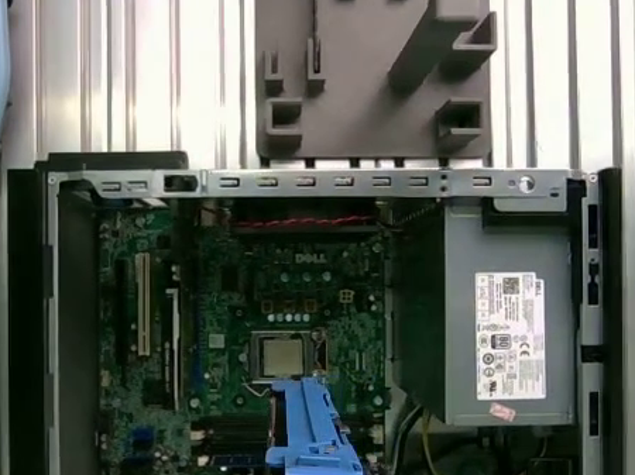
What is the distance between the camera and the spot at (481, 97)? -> 47.2 cm
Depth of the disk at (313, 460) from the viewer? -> 14.2 cm
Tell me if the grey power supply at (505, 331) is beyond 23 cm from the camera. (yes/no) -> yes
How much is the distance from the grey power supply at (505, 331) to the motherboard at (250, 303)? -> 21.3 cm
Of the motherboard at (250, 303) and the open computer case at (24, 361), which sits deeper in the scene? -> the motherboard
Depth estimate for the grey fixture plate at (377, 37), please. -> 50.8 cm
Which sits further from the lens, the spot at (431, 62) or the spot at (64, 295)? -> the spot at (431, 62)
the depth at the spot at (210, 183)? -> 32.1 cm
